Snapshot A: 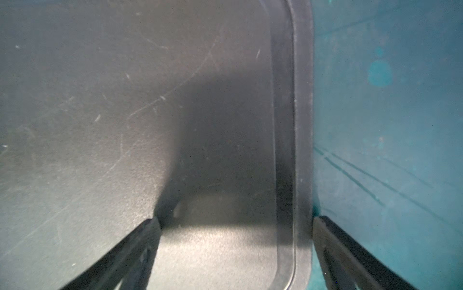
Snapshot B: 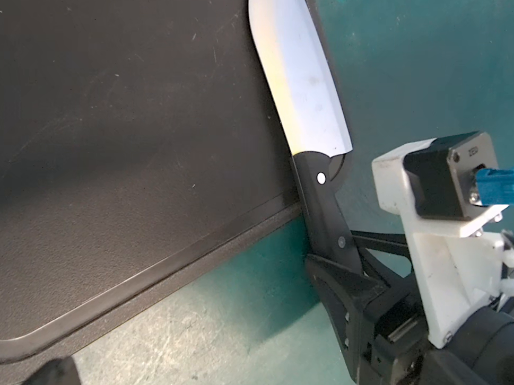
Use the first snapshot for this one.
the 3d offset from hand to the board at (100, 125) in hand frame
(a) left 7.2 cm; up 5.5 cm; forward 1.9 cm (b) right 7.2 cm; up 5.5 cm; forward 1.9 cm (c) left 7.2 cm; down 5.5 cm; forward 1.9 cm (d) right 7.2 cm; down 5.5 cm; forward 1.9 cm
a
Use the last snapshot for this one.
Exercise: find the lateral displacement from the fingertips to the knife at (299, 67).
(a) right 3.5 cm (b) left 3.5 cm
a
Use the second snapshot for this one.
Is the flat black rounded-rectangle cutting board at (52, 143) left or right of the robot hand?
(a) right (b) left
b
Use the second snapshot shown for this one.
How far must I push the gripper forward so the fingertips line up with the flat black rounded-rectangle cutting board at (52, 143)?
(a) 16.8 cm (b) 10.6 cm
b
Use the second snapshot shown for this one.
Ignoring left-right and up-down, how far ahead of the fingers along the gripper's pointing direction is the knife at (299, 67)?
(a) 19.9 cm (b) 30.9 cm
a
